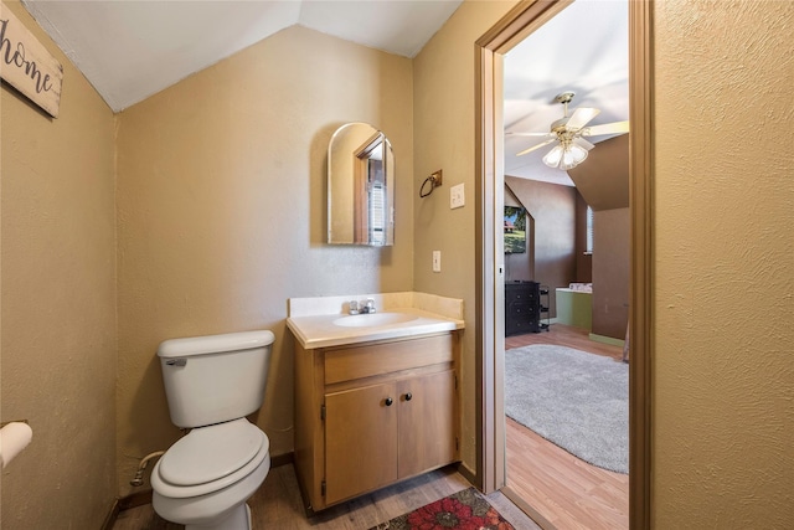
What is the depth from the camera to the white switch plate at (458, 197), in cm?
161.3
